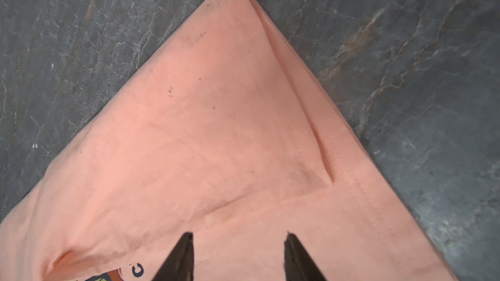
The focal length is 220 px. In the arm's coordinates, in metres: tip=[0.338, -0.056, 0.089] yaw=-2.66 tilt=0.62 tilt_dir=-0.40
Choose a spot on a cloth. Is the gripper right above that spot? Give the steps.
Cloth: at (221, 149)
Where the gripper would land: (279, 188)
Error right in the image ≈ -0.048 m
Error up in the image ≈ 0.026 m
Image right, in the arm's axes = (cos(yaw), sin(yaw)) = (cos(-2.66), sin(-2.66)) = (-0.886, -0.463)
Image up, in the arm's axes = (-sin(yaw), cos(yaw)) = (0.463, -0.886)
Move = error right · image right + error up · image up = -0.048 · (-0.886, -0.463) + 0.026 · (0.463, -0.886) = (0.055, -0.001) m
Target = tip + move = (0.338, -0.056) + (0.055, -0.001) = (0.393, -0.057) m
Length of the move = √(0.055² + (-0.001)²) = 0.055 m
Lined up (within 0.02 m)? 0.055 ≥ 0.02, so no
